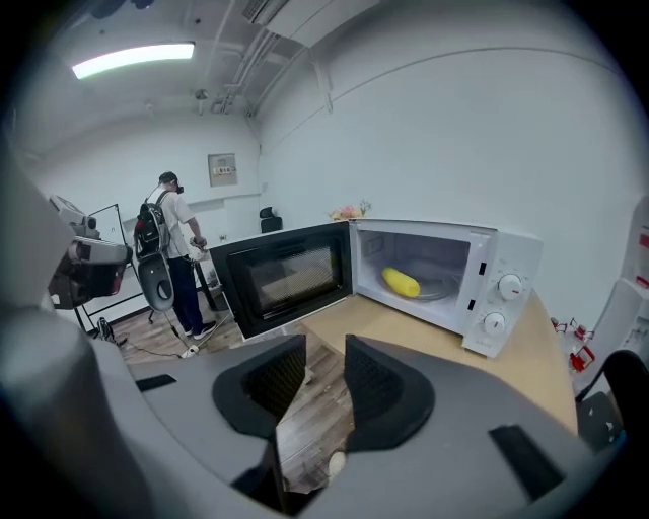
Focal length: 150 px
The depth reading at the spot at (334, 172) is 1369 millimetres.
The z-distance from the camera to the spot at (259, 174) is 2484 millimetres.
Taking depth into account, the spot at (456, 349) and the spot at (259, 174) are 3239 millimetres apart.
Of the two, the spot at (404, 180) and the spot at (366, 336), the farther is the spot at (404, 180).
